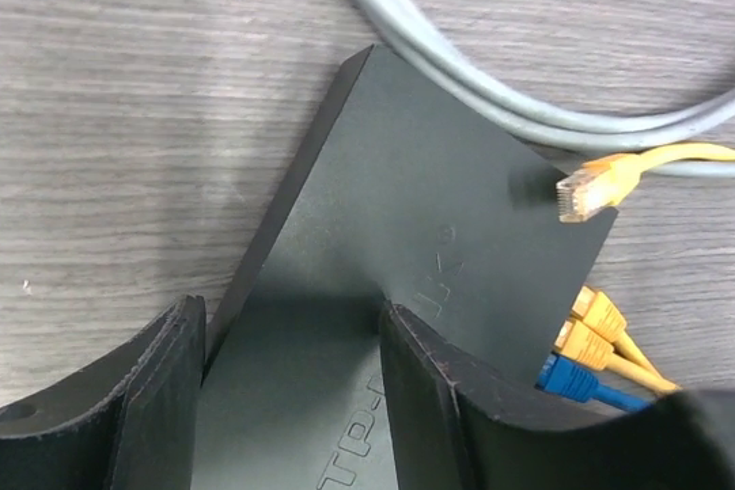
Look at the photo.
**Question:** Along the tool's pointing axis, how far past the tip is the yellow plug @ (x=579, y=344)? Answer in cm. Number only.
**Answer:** 1.0

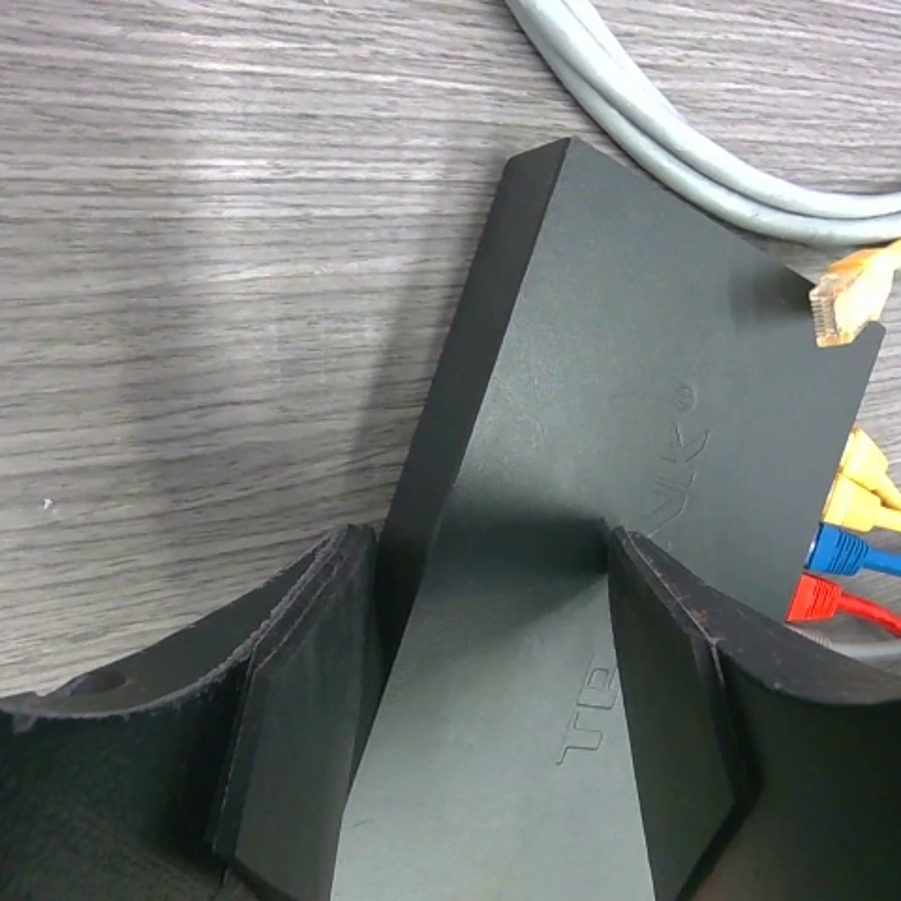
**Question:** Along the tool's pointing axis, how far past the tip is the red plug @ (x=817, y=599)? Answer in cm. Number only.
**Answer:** 1.5

